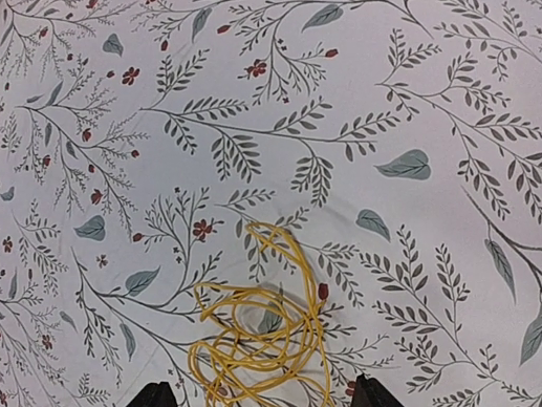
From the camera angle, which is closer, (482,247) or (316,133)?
(482,247)

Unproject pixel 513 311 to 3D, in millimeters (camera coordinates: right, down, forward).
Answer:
(141, 61, 168)

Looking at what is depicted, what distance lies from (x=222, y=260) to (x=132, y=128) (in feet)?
0.403

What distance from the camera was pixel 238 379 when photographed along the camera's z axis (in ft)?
0.672

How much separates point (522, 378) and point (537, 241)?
3.23 inches

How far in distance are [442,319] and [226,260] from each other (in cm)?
13.4

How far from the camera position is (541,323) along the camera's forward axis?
0.162 meters

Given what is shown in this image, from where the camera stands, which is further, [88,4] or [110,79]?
[88,4]

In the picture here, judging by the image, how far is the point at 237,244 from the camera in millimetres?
217

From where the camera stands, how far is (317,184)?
210mm

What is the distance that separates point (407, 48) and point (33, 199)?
1.068 feet

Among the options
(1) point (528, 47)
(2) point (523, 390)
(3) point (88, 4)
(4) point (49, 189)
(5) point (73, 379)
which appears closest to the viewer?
(2) point (523, 390)

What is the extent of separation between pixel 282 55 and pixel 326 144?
7.1 cm

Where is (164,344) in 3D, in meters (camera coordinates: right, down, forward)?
(-0.072, 0.095, 0.221)

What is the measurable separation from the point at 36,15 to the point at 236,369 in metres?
0.438

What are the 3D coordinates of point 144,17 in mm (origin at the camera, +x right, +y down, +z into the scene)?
(-108, -162, 268)

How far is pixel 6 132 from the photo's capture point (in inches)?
11.90

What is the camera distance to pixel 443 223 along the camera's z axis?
18.7cm

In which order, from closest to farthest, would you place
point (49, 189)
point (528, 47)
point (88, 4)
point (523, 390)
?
point (523, 390)
point (528, 47)
point (49, 189)
point (88, 4)

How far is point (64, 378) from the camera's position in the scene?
241mm

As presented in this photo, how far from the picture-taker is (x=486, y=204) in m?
0.182

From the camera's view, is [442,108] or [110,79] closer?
[442,108]

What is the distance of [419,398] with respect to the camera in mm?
175
